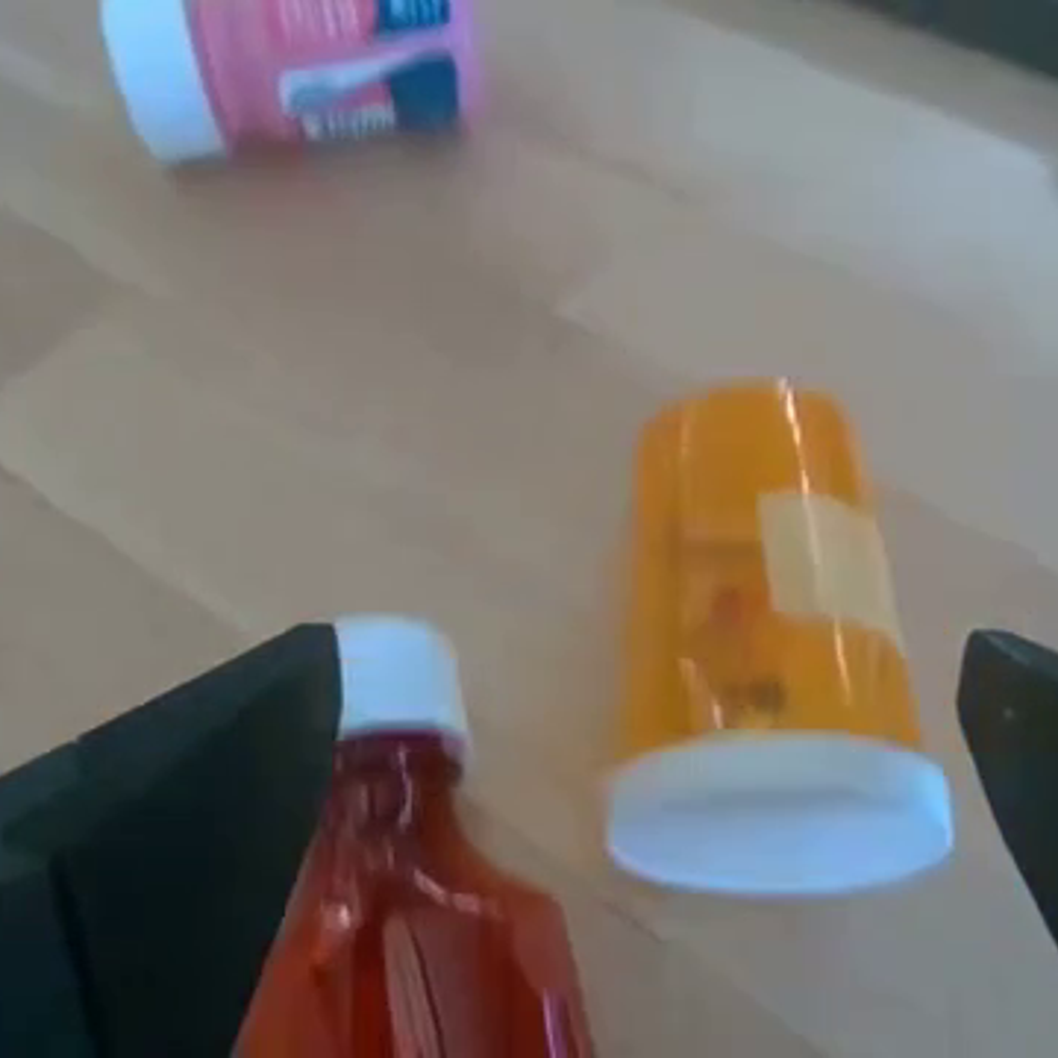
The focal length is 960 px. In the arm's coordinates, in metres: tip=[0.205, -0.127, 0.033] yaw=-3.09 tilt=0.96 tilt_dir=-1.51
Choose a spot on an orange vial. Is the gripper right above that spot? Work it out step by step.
Orange vial: pixel (768, 662)
Going straight down, the gripper lands at: (648, 741)
Gap right in the picture ≈ 0.015 m
Gap up in the picture ≈ 0.008 m
Picture right, in the arm's axes = (cos(yaw), sin(yaw)) = (cos(-3.09), sin(-3.09)) = (-0.999, -0.052)
Picture up, in the arm's axes = (-sin(yaw), cos(yaw)) = (0.052, -0.999)
Move = gap right × picture right + gap up × picture up = 0.015 × (-0.999, -0.052) + 0.008 × (0.052, -0.999) = (-0.015, -0.009) m
Goal = tip + move = (0.205, -0.127) + (-0.015, -0.009) = (0.190, -0.136) m
Length of the move = √((-0.015)² + (-0.009)²) = 0.017 m
Lined up (within 0.02 m)? 0.017 < 0.02, so yes
